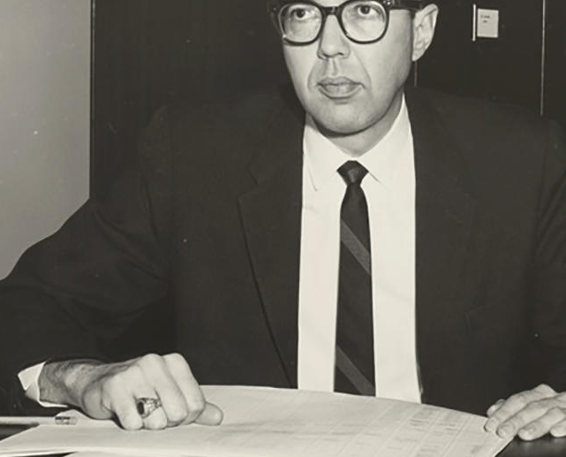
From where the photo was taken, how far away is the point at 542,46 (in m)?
3.00

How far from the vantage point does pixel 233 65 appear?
7.92 feet

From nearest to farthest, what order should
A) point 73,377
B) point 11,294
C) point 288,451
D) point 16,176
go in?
point 288,451 → point 73,377 → point 11,294 → point 16,176

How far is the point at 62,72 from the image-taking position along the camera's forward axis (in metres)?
2.66

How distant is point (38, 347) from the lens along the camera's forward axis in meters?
1.62

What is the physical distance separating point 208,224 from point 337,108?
287 millimetres

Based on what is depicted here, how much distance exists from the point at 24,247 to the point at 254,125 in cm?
80

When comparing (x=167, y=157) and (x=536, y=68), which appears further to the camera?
(x=536, y=68)

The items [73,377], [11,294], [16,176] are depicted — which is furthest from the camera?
[16,176]

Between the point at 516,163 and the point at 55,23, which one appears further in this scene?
the point at 55,23

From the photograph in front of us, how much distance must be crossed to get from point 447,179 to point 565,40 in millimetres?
1318

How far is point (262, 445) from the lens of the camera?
4.07ft

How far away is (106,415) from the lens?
4.63ft

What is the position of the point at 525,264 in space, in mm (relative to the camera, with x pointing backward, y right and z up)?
(-1910, 375, -56)

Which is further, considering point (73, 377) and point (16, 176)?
point (16, 176)

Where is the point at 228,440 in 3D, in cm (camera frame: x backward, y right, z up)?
(-126, -5, -21)

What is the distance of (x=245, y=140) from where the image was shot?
6.59 feet

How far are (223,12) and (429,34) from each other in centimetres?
51

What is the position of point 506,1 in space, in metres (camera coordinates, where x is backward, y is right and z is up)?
(-2.81, 0.51, 0.52)

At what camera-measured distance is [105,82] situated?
2.56 metres

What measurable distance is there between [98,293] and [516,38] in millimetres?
1373

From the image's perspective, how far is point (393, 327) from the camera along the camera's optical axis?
6.16 feet

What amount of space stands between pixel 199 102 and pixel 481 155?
472 mm
